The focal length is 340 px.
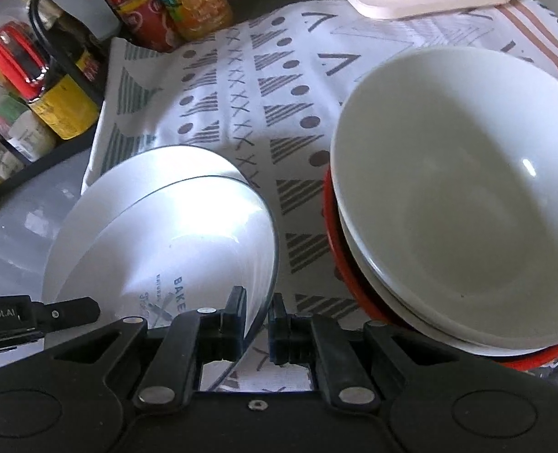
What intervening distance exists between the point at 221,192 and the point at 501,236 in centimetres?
16.9

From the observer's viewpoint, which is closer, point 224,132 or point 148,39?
point 224,132

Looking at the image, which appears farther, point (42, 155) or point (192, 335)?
point (42, 155)

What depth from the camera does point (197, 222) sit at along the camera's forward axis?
203 mm

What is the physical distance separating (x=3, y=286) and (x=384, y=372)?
17.52 inches

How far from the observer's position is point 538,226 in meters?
0.158

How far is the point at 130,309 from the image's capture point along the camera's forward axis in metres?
0.201

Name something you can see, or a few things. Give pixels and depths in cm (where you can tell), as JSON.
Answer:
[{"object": "stacked white bowl", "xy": [471, 197], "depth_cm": 18.2}, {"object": "white patterned cloth", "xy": [247, 96], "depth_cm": 31.7}, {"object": "black wire rack", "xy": [33, 20]}]

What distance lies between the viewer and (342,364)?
6.9cm

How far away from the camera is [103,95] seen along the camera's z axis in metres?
0.316

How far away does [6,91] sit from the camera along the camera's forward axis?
0.998 feet

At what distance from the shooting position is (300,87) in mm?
304

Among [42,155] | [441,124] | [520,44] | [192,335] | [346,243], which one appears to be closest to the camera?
[192,335]

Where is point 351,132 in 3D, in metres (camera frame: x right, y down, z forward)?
(0.031, -0.040, 0.139)

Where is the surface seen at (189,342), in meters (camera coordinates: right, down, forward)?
(-0.021, 0.028, 0.076)

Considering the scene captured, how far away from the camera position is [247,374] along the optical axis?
20.5 cm

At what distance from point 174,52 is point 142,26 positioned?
0.060 meters

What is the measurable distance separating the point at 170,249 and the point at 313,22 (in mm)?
302
